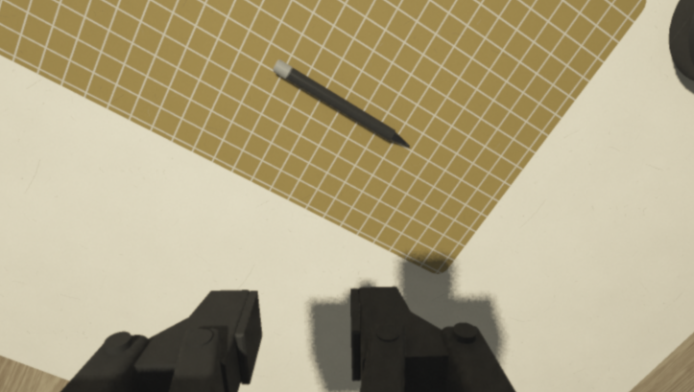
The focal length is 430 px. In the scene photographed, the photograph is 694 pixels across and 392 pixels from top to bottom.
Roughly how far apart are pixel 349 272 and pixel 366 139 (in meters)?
0.122

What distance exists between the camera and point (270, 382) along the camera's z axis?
1.396ft

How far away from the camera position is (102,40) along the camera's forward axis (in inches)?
11.96

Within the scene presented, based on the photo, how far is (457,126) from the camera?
32.9cm

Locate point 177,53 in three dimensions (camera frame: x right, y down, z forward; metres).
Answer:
(-0.117, -0.100, 0.307)

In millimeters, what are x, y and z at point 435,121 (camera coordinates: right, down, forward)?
(68, -57, 328)

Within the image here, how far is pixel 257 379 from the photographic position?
42.4 cm

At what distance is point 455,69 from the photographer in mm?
313

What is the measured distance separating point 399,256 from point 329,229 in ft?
0.214

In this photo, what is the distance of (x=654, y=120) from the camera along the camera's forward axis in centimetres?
33.2

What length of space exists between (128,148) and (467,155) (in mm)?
261

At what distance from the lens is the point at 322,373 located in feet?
1.388

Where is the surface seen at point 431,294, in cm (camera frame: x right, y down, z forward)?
(7.7, 8.9, 39.0)

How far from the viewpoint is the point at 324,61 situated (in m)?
0.310

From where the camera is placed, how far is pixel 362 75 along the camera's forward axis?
314 mm
